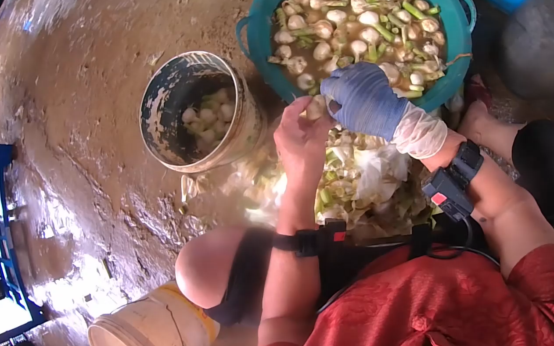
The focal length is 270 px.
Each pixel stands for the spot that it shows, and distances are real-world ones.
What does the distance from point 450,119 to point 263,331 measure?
671mm

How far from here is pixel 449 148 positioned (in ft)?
0.88

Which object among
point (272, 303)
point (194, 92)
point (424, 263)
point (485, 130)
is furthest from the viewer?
point (194, 92)

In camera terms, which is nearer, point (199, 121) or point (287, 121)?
point (287, 121)

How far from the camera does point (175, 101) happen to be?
644 mm

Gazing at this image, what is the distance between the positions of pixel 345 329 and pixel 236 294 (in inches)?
6.75

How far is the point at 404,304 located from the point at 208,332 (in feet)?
2.17

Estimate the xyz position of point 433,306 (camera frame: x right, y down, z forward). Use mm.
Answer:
(144, 128, 199)

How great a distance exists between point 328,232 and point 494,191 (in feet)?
0.75

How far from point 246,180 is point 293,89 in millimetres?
274

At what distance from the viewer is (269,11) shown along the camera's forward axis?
1.960ft

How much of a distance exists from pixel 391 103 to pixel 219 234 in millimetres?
291

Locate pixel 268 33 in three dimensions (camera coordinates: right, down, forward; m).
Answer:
(-0.028, -0.343, 0.602)

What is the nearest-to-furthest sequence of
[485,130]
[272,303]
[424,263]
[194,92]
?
[424,263], [272,303], [485,130], [194,92]

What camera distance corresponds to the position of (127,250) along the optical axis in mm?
832

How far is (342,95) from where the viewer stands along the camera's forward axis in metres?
0.29

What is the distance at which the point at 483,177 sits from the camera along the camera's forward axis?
0.25 meters

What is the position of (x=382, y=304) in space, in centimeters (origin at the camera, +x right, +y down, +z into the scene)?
(10.4, 13.5, 23.5)

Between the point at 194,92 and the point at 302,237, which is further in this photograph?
the point at 194,92

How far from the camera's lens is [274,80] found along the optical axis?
56.0cm

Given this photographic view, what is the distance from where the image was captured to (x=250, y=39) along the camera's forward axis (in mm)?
557

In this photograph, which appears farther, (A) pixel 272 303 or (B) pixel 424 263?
(A) pixel 272 303

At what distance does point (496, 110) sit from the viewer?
557 mm
